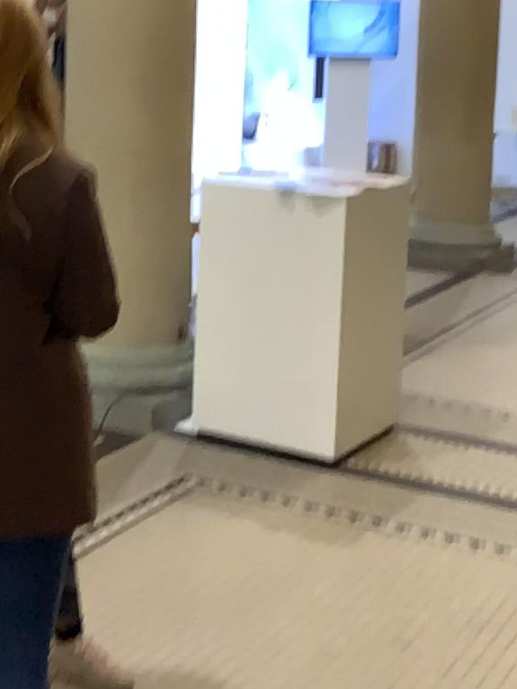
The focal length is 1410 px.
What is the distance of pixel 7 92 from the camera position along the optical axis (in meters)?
2.27

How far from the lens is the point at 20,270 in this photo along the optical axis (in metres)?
2.26

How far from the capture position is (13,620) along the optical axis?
2.47 m

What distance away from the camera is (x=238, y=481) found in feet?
16.3

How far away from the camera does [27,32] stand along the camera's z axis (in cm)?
230

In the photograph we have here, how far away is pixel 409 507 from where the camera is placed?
4805 millimetres

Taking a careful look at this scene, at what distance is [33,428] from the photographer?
2362 millimetres
